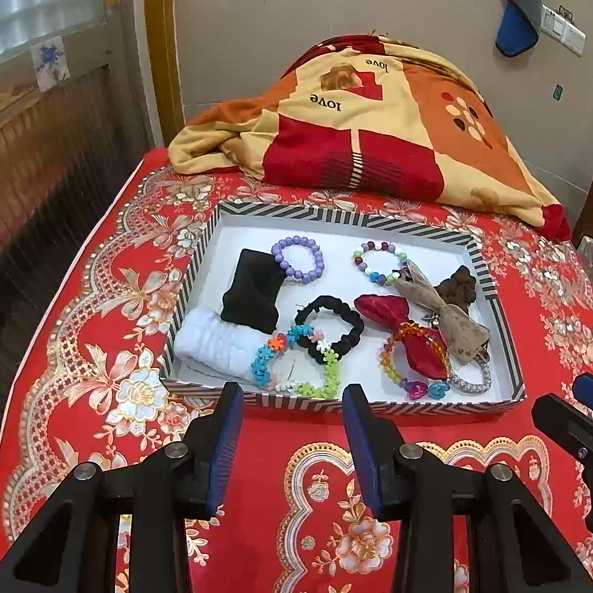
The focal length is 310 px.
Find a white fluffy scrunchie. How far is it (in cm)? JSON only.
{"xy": [225, 347], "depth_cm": 24.1}
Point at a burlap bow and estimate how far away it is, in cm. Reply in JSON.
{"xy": [465, 338], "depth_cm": 27.1}
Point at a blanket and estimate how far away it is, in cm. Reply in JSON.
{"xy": [375, 114], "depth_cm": 43.0}
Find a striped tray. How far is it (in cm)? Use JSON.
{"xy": [507, 393], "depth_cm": 25.4}
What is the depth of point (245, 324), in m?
0.255
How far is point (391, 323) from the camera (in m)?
0.287
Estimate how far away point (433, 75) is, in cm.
48.6
